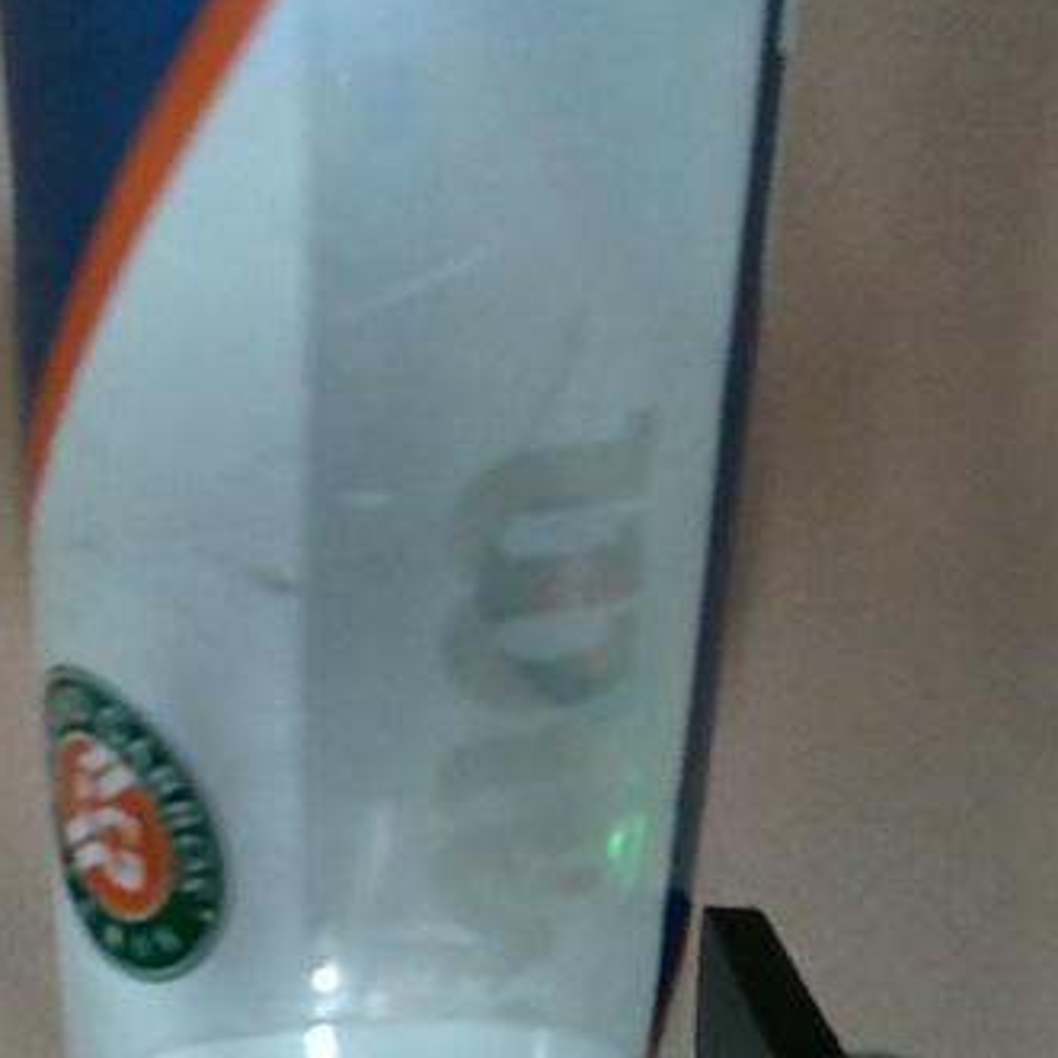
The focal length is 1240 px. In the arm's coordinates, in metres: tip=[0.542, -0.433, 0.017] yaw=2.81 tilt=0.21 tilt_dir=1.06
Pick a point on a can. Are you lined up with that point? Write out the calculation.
Can: at (391, 23)
Where the gripper would land: (351, 865)
Error right in the picture ≈ 0.013 m
Error up in the picture ≈ 0.115 m
Picture right, in the arm's axes = (cos(yaw), sin(yaw)) = (cos(2.81), sin(2.81)) = (-0.946, 0.326)
Picture up, in the arm's axes = (-sin(yaw), cos(yaw)) = (-0.326, -0.946)
Move = error right · picture right + error up · picture up = 0.013 · (-0.946, 0.326) + 0.115 · (-0.326, -0.946) = (-0.050, -0.105) m
Goal = tip + move = (0.542, -0.433) + (-0.050, -0.105) = (0.492, -0.538) m
Length of the move = √((-0.050)² + (-0.105)²) = 0.116 m
Lined up (within 0.02 m)? 0.116 ≥ 0.02, so no
